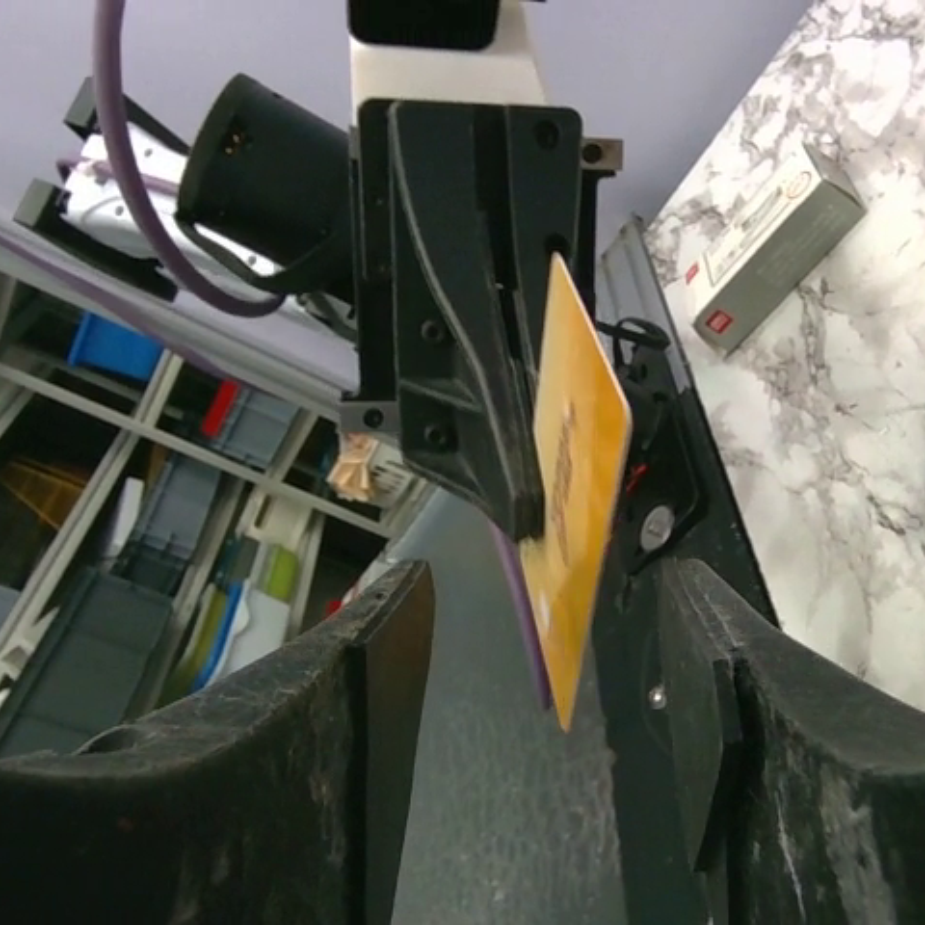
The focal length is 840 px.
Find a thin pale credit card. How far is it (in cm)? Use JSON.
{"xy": [582, 413], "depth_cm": 14.8}
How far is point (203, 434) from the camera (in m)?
2.47
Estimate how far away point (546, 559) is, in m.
0.18
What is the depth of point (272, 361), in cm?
71.3
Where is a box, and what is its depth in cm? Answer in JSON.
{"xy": [798, 216], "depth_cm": 44.7}
